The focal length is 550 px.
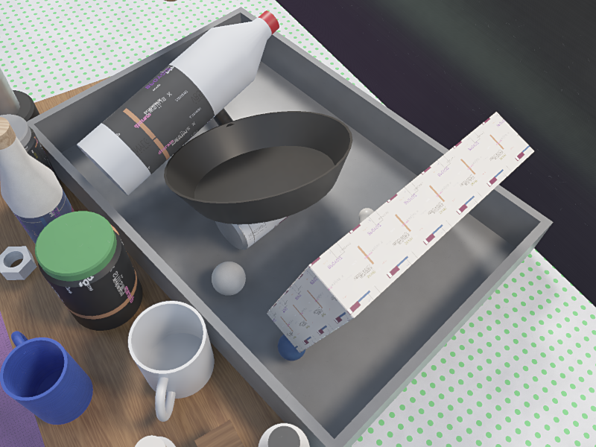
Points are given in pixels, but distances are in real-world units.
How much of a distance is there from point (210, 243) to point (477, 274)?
36.1 centimetres

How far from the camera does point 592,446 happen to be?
617 mm

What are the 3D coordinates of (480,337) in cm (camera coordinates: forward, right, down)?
(68.6, 22.7, 14.3)

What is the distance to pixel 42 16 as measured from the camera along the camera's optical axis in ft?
3.339

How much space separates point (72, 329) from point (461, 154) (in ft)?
1.648

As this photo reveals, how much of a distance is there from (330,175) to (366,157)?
23.1cm

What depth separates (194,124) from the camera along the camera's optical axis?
0.709 meters

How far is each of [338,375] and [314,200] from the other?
0.682 ft

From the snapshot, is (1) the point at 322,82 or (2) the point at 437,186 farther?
(1) the point at 322,82

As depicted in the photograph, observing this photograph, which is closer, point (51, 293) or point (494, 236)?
point (51, 293)

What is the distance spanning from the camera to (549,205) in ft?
2.751

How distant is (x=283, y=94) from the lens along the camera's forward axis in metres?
0.914

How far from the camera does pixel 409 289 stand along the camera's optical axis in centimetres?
71.7

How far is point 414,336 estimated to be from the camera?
681 millimetres

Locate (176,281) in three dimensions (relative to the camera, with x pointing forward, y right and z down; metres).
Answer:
(0.634, -0.139, 0.067)

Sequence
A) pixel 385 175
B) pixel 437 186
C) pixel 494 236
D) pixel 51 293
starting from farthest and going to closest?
pixel 385 175 > pixel 494 236 > pixel 51 293 > pixel 437 186

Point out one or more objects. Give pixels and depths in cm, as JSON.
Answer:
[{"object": "bottle", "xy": [178, 102], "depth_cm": 68.7}, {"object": "box", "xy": [397, 234], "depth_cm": 52.0}, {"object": "pan", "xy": [260, 165], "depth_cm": 74.8}, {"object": "mug", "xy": [40, 374], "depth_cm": 62.5}]

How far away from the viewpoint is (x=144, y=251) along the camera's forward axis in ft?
2.149
